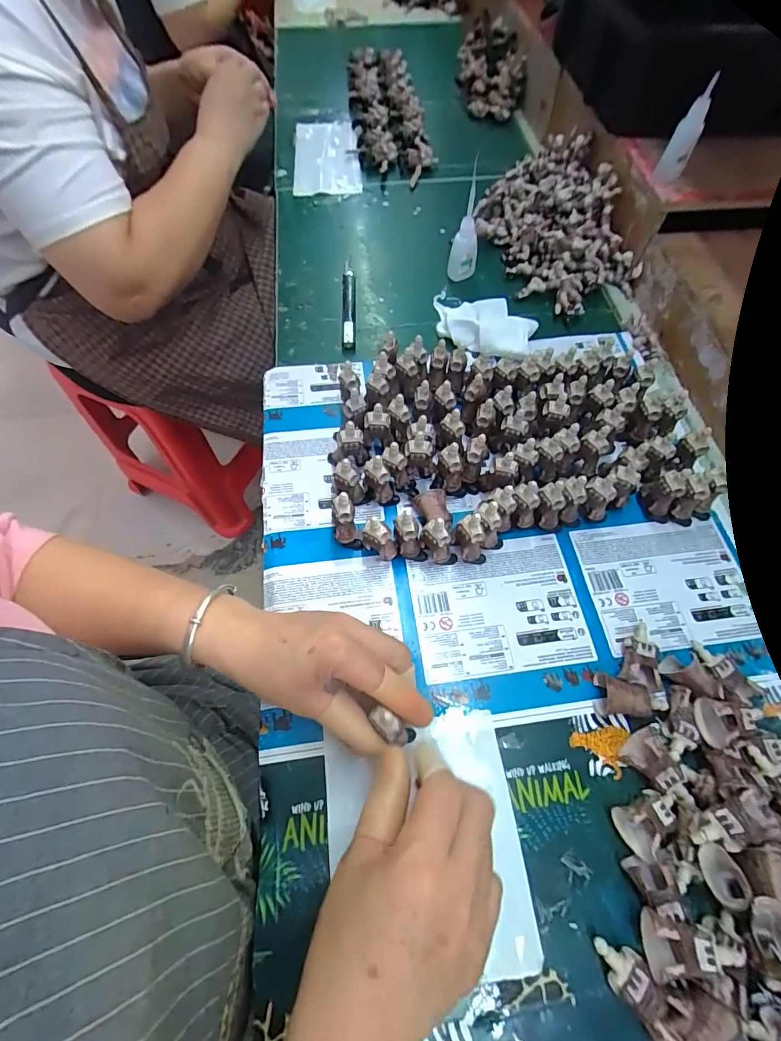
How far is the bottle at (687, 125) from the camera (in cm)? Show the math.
Edge pixels: (719, 71), (658, 183)
True span across the line of sight ≈ 13.3 cm
Apparent span = sqrt((719 - 658)^2 + (183 - 71)^2) = 128 px
Focal length ≈ 430 px
Depth = focal length * true span / apparent span = 430 * 13.3 / 128 = 44.7 cm
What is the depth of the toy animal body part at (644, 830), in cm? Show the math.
Edge pixels: (615, 829), (675, 800)
True span across the line of sight ≈ 4.3 cm
Apparent span = sqrt((675 - 615)^2 + (829 - 800)^2) = 67 px
Depth = focal length * true span / apparent span = 430 * 4.3 / 67 = 27.6 cm
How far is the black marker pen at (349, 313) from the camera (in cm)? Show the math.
Edge pixels: (348, 263), (348, 353)
True span across the line of sight ≈ 10.7 cm
Apparent span = 353 - 263 = 90 px
Depth = focal length * true span / apparent span = 430 * 10.7 / 90 = 51.1 cm
